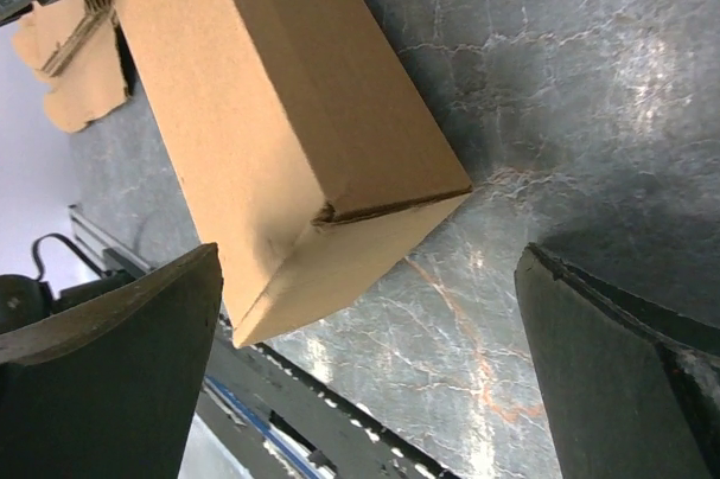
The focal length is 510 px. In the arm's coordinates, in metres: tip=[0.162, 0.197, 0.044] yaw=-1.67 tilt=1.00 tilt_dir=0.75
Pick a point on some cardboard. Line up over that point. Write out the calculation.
Cardboard: at (322, 176)
Going straight down, the gripper lands at: (367, 253)
Error right in the picture ≈ 0.004 m
Error up in the picture ≈ 0.027 m
Picture right, in the arm's axes = (cos(yaw), sin(yaw)) = (cos(-1.67), sin(-1.67)) = (-0.099, -0.995)
Picture up, in the arm's axes = (-sin(yaw), cos(yaw)) = (0.995, -0.099)
Move = error right · picture right + error up · picture up = 0.004 · (-0.099, -0.995) + 0.027 · (0.995, -0.099) = (0.026, -0.007) m
New position = tip + move = (0.162, 0.197) + (0.026, -0.007) = (0.188, 0.190) m
Length of the move = √(0.026² + (-0.007)²) = 0.027 m
Lined up already (within 0.02 m)? 0.027 ≥ 0.02, so no
